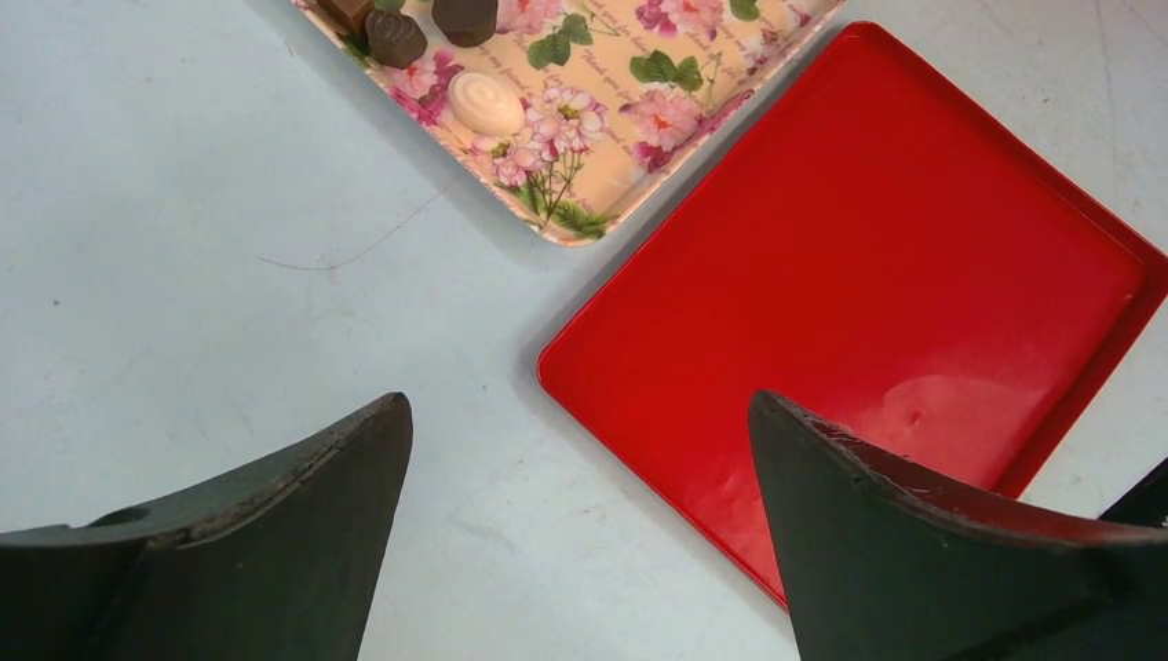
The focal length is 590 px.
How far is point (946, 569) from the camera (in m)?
0.068
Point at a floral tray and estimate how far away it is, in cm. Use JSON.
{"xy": [634, 72], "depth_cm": 29.5}
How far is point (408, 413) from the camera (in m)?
0.145
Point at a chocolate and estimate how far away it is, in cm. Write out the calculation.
Position in the image: (395, 35)
Opposite edges: (368, 39), (426, 39)
Apparent size = 426 - 368 = 58 px
True size ~ 2.7 cm
Distance = focal length * true size / apparent size = 590 * 2.7 / 58 = 27.5 cm
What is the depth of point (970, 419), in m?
0.275
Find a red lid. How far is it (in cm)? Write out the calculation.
Position in the image: (886, 274)
Opposite edges: (699, 184), (1028, 480)
Apparent size = sqrt((1028 - 699)**2 + (480 - 184)**2) = 443 px
True size ~ 20.4 cm
Distance = focal length * true size / apparent size = 590 * 20.4 / 443 = 27.2 cm
